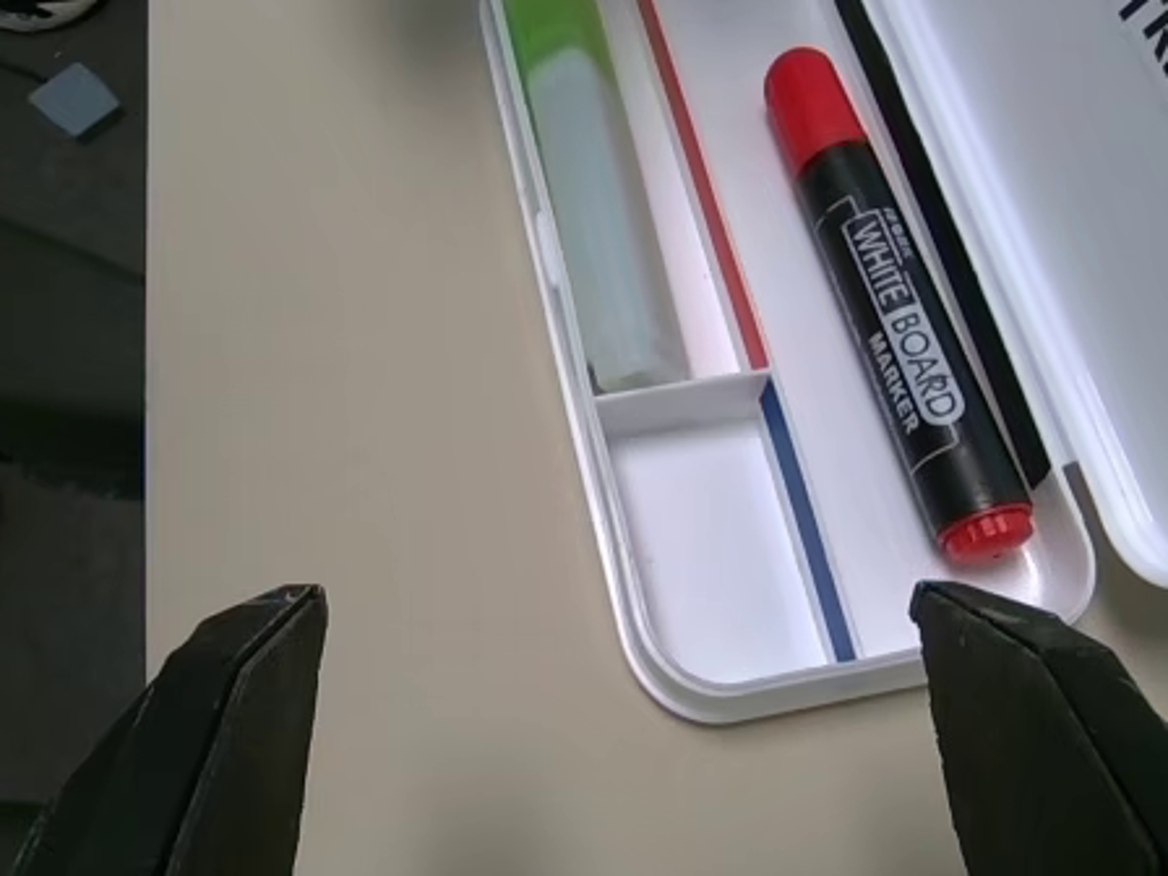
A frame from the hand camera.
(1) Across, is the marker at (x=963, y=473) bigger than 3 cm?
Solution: nope
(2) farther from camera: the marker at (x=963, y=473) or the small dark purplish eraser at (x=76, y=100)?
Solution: the small dark purplish eraser
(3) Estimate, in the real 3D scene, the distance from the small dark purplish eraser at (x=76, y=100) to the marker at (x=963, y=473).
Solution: 1276 mm
